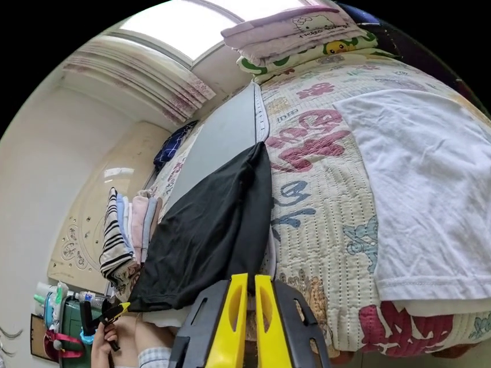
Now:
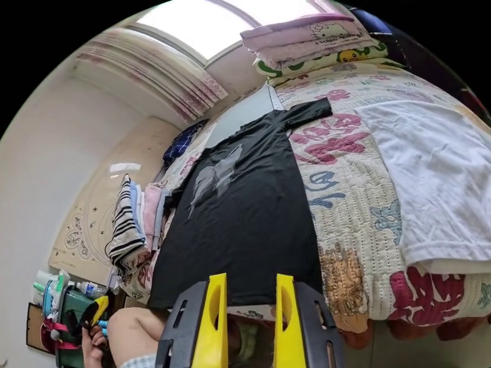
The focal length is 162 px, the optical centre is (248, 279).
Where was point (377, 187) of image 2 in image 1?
[354, 199]
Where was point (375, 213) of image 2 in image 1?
[348, 233]
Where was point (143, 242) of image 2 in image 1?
[131, 256]
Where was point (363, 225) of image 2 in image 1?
[331, 250]
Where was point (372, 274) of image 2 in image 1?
[337, 307]
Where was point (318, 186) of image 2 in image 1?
[288, 200]
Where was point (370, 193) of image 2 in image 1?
[345, 208]
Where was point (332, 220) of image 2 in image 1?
[298, 242]
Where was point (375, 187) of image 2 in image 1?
[351, 199]
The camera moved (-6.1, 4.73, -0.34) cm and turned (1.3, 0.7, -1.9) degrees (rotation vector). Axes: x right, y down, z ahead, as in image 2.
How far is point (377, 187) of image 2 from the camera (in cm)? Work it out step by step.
Match in image 1: (354, 199)
Lens distortion: too large to triangulate
Estimated depth ≈ 18.3 cm
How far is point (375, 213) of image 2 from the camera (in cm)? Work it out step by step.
Match in image 1: (348, 233)
Lens distortion: too large to triangulate
Estimated depth ≈ 18.5 cm
